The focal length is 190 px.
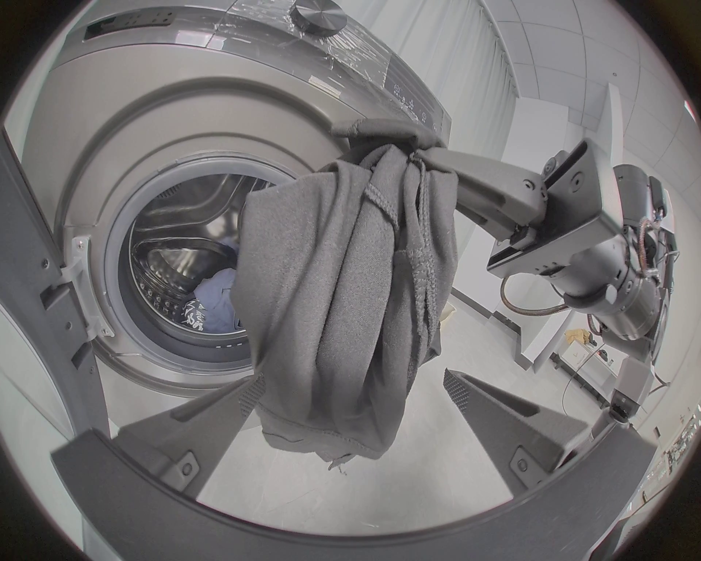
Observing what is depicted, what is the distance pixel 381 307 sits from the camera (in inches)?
3.50

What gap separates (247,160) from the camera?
6.12 inches

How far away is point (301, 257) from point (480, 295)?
8.394ft

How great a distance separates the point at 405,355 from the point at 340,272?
0.053m

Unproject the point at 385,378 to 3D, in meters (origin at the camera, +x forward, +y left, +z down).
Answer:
(0.092, -0.018, 0.053)

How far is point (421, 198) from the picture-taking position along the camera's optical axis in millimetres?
84

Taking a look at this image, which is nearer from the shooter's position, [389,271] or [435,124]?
[389,271]

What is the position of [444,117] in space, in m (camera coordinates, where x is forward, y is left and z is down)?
(0.255, -0.170, -0.290)

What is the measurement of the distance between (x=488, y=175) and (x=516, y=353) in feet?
7.213

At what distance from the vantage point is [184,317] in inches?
13.58

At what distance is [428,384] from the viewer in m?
0.798

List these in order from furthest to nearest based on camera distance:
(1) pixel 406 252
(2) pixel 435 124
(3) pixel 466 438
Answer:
1. (3) pixel 466 438
2. (2) pixel 435 124
3. (1) pixel 406 252

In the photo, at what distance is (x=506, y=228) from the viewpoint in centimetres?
9.3

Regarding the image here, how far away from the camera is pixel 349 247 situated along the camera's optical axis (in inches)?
3.52

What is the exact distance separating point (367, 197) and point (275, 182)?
145 mm

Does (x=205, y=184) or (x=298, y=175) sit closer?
(x=298, y=175)

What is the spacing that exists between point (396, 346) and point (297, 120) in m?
0.226

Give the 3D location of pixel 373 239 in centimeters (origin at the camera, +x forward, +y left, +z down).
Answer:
(8.6, -1.0, -1.8)

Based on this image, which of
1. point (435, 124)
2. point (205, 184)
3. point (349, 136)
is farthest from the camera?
point (205, 184)

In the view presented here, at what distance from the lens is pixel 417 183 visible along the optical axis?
3.39 inches

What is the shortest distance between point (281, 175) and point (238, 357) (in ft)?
0.973

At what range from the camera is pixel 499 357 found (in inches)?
48.97

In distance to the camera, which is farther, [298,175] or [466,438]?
[466,438]
